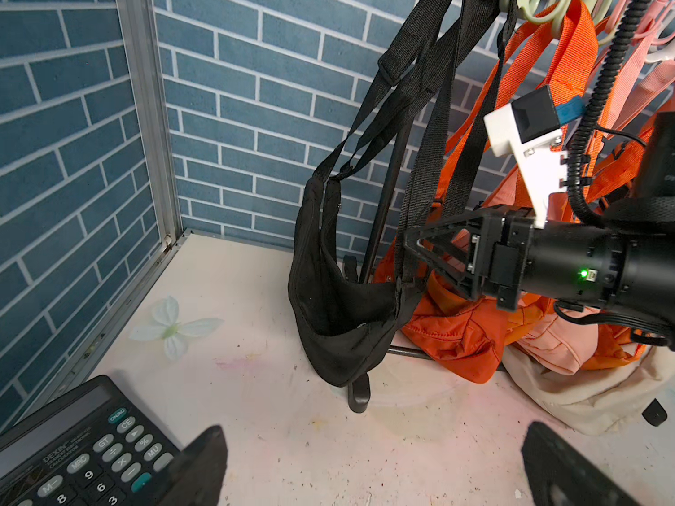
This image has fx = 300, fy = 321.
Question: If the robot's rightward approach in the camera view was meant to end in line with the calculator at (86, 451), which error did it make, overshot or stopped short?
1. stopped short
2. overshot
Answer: 2

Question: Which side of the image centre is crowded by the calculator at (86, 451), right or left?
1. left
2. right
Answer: 1

